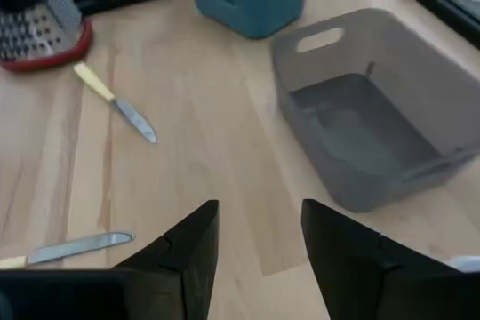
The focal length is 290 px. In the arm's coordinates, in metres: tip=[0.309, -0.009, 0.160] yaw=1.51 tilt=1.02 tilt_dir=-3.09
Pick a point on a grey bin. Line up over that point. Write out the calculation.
Grey bin: pixel (372, 133)
Going straight down, the gripper lands at: (278, 303)
Offset right in the picture ≈ 0.118 m
Offset up in the picture ≈ 0.166 m
Picture right, in the arm's axes = (cos(yaw), sin(yaw)) = (cos(1.51), sin(1.51)) = (0.061, 0.998)
Picture up, in the arm's axes = (-sin(yaw), cos(yaw)) = (-0.998, 0.061)
Move = offset right * picture right + offset up * picture up = 0.118 * (0.061, 0.998) + 0.166 * (-0.998, 0.061) = (-0.158, 0.128) m
Target = tip + move = (0.309, -0.009) + (-0.158, 0.128) = (0.151, 0.119) m
Length of the move = sqrt((-0.158)^2 + 0.128^2) = 0.203 m
Lined up already (within 0.02 m)? 0.203 >= 0.02, so no
